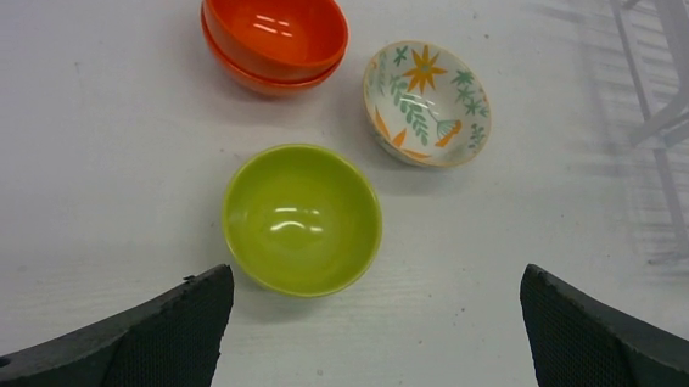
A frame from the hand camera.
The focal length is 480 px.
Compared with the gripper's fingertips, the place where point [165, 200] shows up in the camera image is higher.
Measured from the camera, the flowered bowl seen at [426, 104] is 18 in away.
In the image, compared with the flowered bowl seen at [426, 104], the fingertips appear lower.
